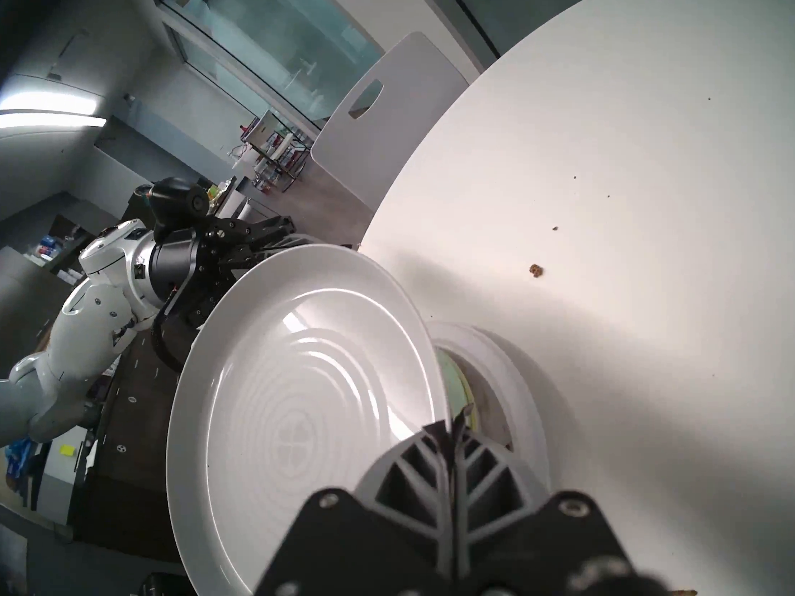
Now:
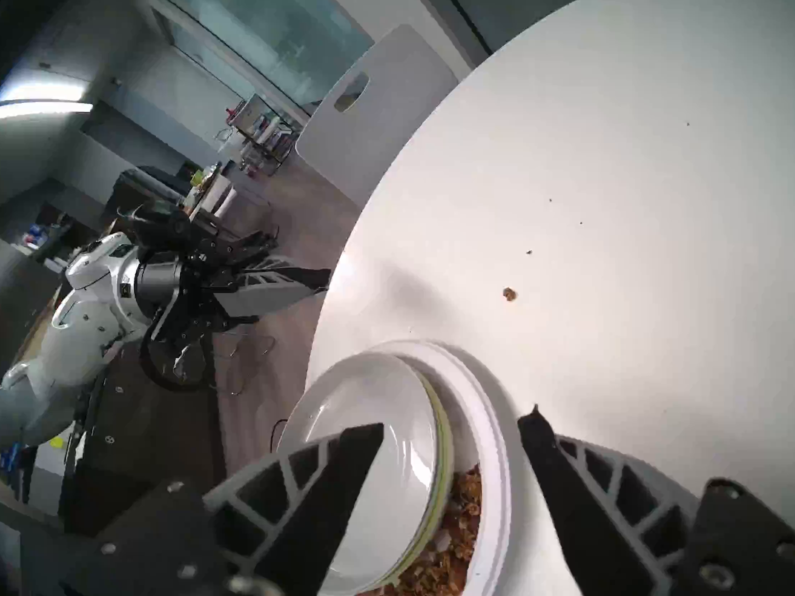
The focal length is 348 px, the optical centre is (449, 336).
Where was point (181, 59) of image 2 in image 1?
[195, 76]
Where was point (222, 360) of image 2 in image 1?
hidden
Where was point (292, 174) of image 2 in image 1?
[305, 189]
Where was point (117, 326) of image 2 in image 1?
[129, 311]
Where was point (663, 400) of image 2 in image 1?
[711, 363]
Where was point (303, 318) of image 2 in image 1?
hidden
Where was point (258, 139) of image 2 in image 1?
[272, 156]
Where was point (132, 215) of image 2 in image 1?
[149, 192]
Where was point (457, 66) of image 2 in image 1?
[467, 70]
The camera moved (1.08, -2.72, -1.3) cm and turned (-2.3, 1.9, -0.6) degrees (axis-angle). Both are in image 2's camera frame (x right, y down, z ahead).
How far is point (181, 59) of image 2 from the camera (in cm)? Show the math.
Same point in image 1: (195, 76)
Lens distortion: too large to triangulate
Depth: about 370.4 cm
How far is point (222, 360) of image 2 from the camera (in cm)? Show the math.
Same point in image 1: hidden, so can't triangulate
Depth: about 280.9 cm
